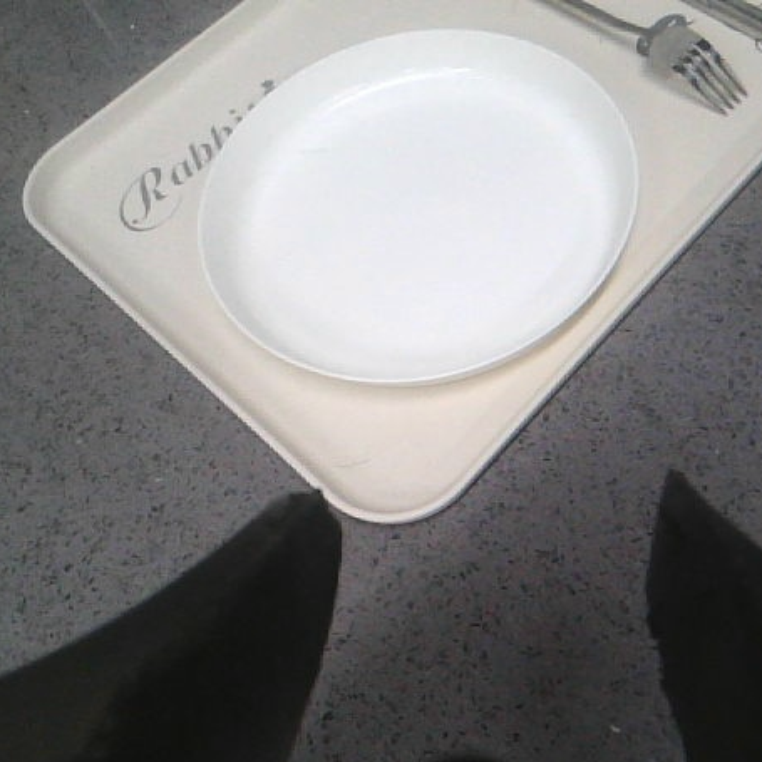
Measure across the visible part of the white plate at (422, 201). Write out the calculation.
Actual span ≈ 18.4 cm
Opposite edges: (201, 206), (635, 206)
Span in pixels = 635 − 201 = 434 px
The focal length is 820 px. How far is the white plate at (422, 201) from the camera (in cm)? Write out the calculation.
Depth = focal length × actual span / span in pixels = 820 × 18.4 / 434 = 34.8 cm
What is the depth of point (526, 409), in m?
0.30
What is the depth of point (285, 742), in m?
0.10
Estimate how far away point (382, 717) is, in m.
0.27
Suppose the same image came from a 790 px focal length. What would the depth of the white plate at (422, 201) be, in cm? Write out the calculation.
Depth = focal length × actual span / span in pixels = 790 × 18.4 / 434 = 33.5 cm
